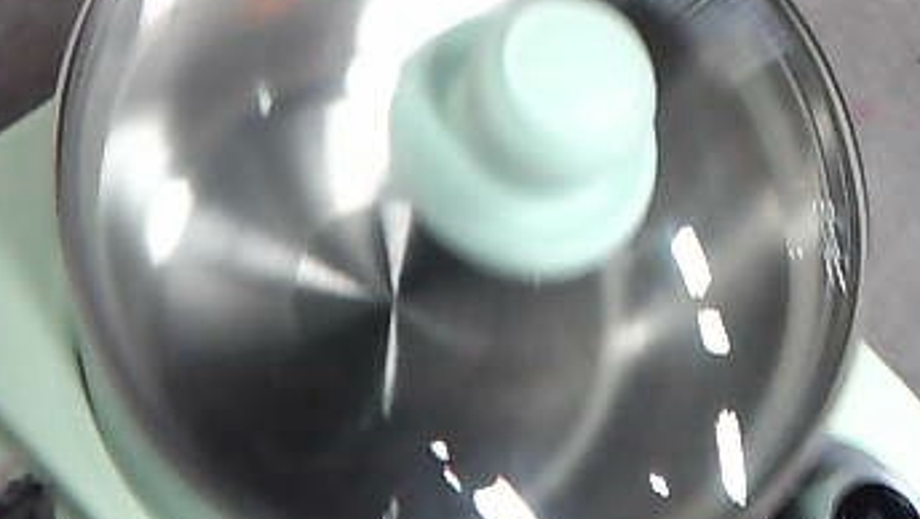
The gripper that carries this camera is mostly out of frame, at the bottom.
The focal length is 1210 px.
the move, not forward, that aims the claw at the lid near (458,193)? Answer in centimetres. Positive means right and down. Answer: [-0.8, -0.5]
After going 19 cm forward, am I still short of the lid near (458,193)? Answer: No
